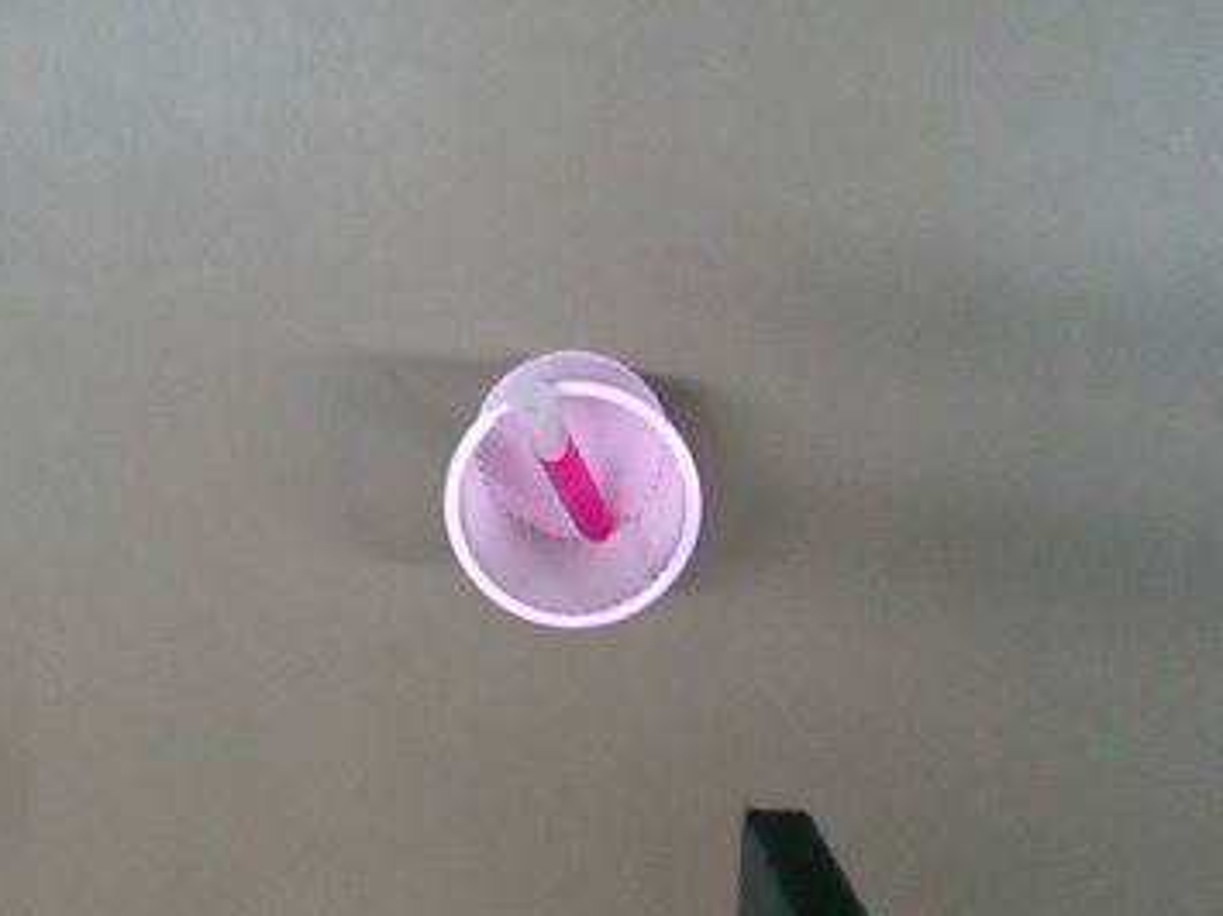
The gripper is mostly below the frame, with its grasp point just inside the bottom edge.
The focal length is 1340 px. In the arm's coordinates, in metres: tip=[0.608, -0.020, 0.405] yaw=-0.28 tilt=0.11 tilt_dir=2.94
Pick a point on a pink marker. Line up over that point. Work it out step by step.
Pink marker: at (535, 411)
Going straight down, the gripper lands at: (517, 444)
Offset right in the image: about 0.011 m
Offset up in the image: about 0.025 m
Image right, in the arm's axes = (cos(yaw), sin(yaw)) = (cos(-0.28), sin(-0.28)) = (0.961, -0.276)
Image up, in the arm's axes = (-sin(yaw), cos(yaw)) = (0.276, 0.961)
Move = offset right * image right + offset up * image up = 0.011 * (0.961, -0.276) + 0.025 * (0.276, 0.961) = (0.017, 0.021) m
Target = tip + move = (0.608, -0.020) + (0.017, 0.021) = (0.625, 0.001) m
Length of the move = sqrt(0.017^2 + 0.021^2) = 0.027 m
Lined up already (within 0.02 m)? 0.027 >= 0.02, so no
